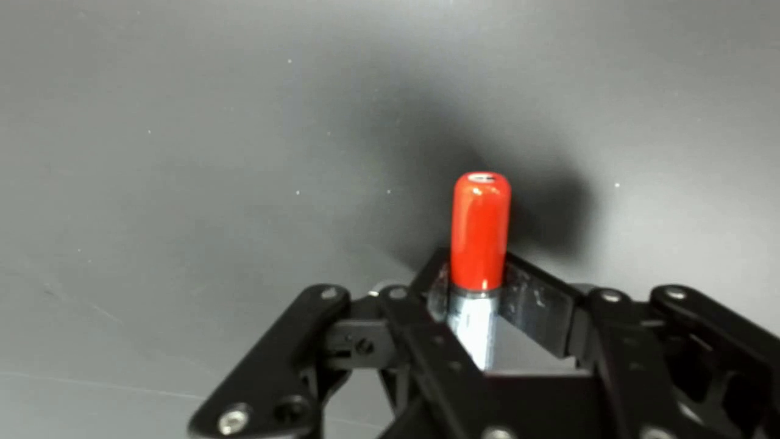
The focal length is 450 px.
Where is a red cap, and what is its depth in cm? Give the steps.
Position in the image: (483, 191)
Edge pixels: (475, 290), (484, 172)
Size in the image = sqrt((484 - 475)^2 + (290 - 172)^2) = 118 px
Physical size ≈ 3.9 cm
Distance = focal length * physical size / size in the image = 450 * 3.9 / 118 = 14.9 cm
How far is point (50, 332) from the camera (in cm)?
21.7
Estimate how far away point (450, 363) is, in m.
0.09
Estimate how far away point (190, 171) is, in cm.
17.8
